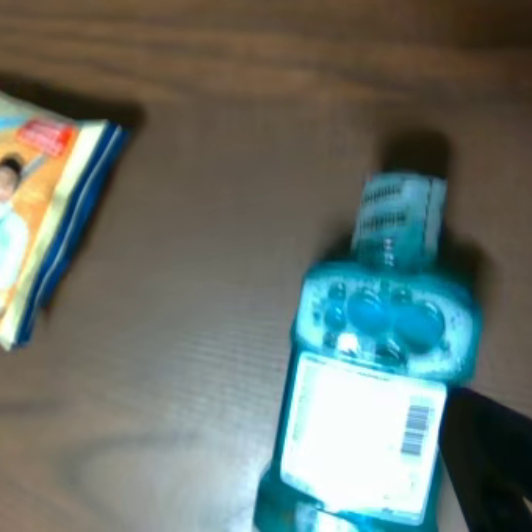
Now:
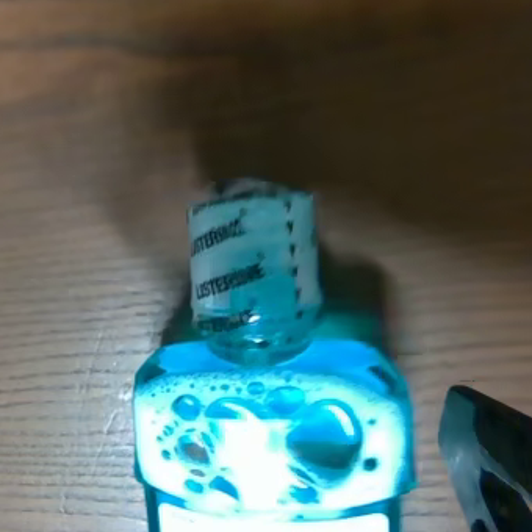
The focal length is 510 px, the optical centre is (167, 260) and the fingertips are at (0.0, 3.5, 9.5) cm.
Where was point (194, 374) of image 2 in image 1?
[348, 270]
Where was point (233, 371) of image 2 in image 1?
[372, 274]
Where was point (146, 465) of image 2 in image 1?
[301, 322]
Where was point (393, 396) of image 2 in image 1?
[470, 308]
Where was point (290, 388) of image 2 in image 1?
[405, 290]
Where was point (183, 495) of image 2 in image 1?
[320, 346]
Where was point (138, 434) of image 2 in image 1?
[302, 301]
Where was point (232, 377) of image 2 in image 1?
[370, 276]
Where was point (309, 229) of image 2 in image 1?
[440, 203]
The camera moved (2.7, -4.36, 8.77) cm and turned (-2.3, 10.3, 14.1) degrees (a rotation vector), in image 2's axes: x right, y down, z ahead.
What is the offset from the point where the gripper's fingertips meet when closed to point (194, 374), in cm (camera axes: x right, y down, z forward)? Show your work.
In image 1: (348, 270)
Lens distortion: small
Corrected for the turn = (348, 270) rotated by (2.3, -10.3, -14.1) degrees = (246, 218)
Parallax in y = 218 − 374 = -156 px
Pixels from centre = 218 − 260 = -42 px
Depth = (focal length × move down − pixels from centre × move ahead) / parallax = (510 × (-4.36) − (-42) × 8.77) / (-156) = (-2223.6 − (-368.34)) / (-156) = -1855.26 / (-156) = 11.9 cm
Right of the camera = (x − centre x) × depth / focal length = (194 − 167) × 11.9 / 510 = 0.6 cm
Down from the camera = (y − centre y) × depth / focal length = (374 − 260) × 11.9 / 510 = 2.7 cm
Offset = (right, down, depth) − fingertips = (0.6, 2.7, 11.9) − (0.0, 3.5, 9.5) = (0.6, -0.8, 2.4) cm
Would closing now pinch that exact spot? no
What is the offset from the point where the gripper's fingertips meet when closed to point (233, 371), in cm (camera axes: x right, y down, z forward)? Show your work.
In image 1: (372, 274)
Lens distortion: small
Corrected for the turn = (372, 274) rotated by (2.3, -10.3, -14.1) degrees = (268, 217)
Parallax in y = 217 − 371 = -154 px
Pixels from centre = 217 − 260 = -43 px
Depth = (focal length × move down − pixels from centre × move ahead) / parallax = (510 × (-4.36) − (-43) × 8.77) / (-154) = (-2223.6 − (-377.11)) / (-154) = -1846.49 / (-154) = 12.0 cm
Right of the camera = (x − centre x) × depth / focal length = (233 − 167) × 12.0 / 510 = 1.6 cm
Down from the camera = (y − centre y) × depth / focal length = (371 − 260) × 12.0 / 510 = 2.6 cm
Offset = (right, down, depth) − fingertips = (1.6, 2.6, 12.0) − (0.0, 3.5, 9.5) = (1.6, -0.9, 2.5) cm
Would closing now pinch that exact spot? no
